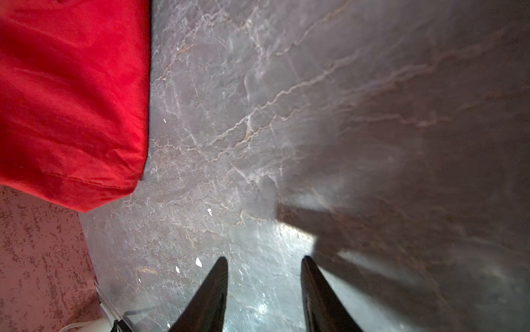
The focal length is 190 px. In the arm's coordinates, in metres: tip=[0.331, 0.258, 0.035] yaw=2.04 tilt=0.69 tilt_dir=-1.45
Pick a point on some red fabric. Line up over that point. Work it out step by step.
Red fabric: at (74, 47)
Going straight down, the gripper lands at: (281, 245)
Offset right in the image ≈ -0.158 m
Offset up in the image ≈ 0.116 m
Image right, in the arm's axes = (cos(yaw), sin(yaw)) = (cos(2.04), sin(2.04)) = (-0.452, 0.892)
Image up, in the arm's axes = (-sin(yaw), cos(yaw)) = (-0.892, -0.452)
Move = offset right · image right + offset up · image up = -0.158 · (-0.452, 0.892) + 0.116 · (-0.892, -0.452) = (-0.032, -0.193) m
Goal = tip + move = (0.331, 0.258) + (-0.032, -0.193) = (0.299, 0.065) m
Length of the move = √((-0.032)² + (-0.193)²) = 0.196 m
Already lined up (within 0.02 m)? 0.196 ≥ 0.02, so no
